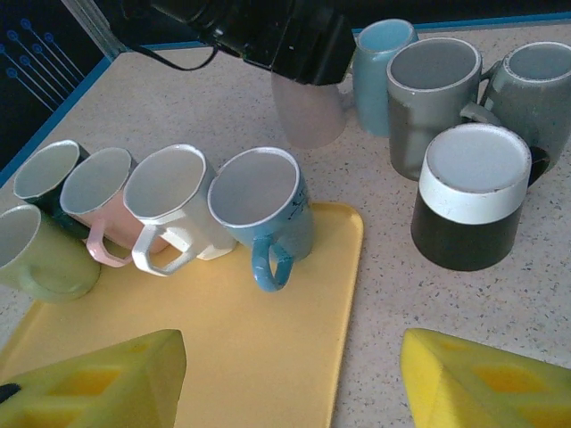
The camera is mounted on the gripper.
Question: If a person looks straight into the lens, is the dark mug at x=480, y=168 on their left side relative to the pale pink cup?
[a] no [b] yes
Answer: b

Question: Swinging the camera left or right would put the white mug at x=165, y=193 farther from the centre of view. Which is it?
[a] left [b] right
Answer: b

Question: Suppose the pale pink cup gets flicked horizontally so it leaves the picture as soon as possible. Does it go right or left?
[a] right [b] left
Answer: b

Question: Taking error as where the robot ended minus where it should be, in image x increasing rightward: if it should be at the blue mug at x=259, y=196 but ended at the white mug at x=165, y=193, is the error positive or negative?
[a] positive [b] negative
Answer: b

Question: A vertical partition drawn in the image halfway between the blue mug at x=259, y=196 and the dark mug at x=480, y=168 splits the picture in two. Which part holds the dark mug at x=480, y=168: left or right?
[a] left [b] right
Answer: b

Question: In a camera frame with z pointing forward, is the z-offset from the dark mug at x=480, y=168 to the pale pink cup positive or negative?
[a] positive [b] negative
Answer: a

